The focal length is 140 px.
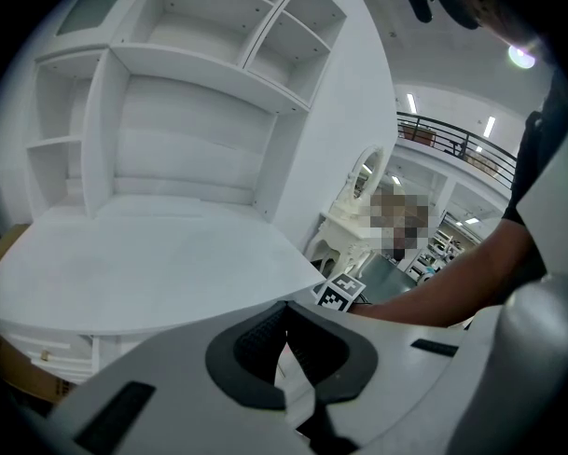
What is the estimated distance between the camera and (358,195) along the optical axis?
5.361ft

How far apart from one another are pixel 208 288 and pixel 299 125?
63.9cm

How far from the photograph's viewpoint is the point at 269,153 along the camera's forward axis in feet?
2.232

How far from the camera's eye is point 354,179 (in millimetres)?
1255

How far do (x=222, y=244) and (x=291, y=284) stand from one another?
23.4 cm

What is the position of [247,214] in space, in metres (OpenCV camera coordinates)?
(-0.175, -0.061, 0.668)

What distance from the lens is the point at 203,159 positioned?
56.2cm

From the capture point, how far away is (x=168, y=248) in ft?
0.994

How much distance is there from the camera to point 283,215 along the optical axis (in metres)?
1.023

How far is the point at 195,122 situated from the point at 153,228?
0.464 m

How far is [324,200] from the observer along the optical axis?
48.17 inches

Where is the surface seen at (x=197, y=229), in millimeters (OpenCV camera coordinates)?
(-283, 6, 420)

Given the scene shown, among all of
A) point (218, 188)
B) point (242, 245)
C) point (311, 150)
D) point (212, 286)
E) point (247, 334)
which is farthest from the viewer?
point (311, 150)

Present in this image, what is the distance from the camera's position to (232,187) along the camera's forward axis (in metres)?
0.701

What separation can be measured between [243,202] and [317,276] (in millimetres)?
567

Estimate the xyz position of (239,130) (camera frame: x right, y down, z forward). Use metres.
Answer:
(-0.210, -0.457, 0.579)

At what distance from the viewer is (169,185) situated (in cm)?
51.3

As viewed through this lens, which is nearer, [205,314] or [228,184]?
[205,314]

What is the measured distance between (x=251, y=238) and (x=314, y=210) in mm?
833

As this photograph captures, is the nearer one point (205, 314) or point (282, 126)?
point (205, 314)

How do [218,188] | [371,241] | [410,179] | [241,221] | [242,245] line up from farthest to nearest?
[410,179] > [371,241] > [218,188] > [241,221] > [242,245]

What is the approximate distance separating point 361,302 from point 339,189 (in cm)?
120.5

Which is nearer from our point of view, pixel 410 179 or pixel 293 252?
pixel 293 252
